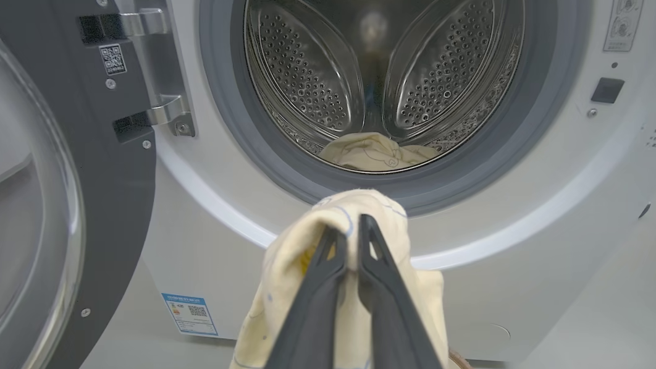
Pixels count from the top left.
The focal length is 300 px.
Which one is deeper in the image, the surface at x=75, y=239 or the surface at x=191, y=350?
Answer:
The surface at x=191, y=350 is further away.
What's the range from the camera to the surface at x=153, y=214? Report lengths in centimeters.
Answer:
Around 34 centimetres.
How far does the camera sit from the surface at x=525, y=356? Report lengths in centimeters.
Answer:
Looks like 48 centimetres.
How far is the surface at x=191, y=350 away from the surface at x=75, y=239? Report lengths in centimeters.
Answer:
~38 centimetres
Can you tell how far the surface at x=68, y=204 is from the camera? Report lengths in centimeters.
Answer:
About 22 centimetres from the camera.
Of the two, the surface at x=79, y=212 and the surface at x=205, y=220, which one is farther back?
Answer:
It's the surface at x=205, y=220.
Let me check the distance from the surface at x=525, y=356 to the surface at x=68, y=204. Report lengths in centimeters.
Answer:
64 centimetres
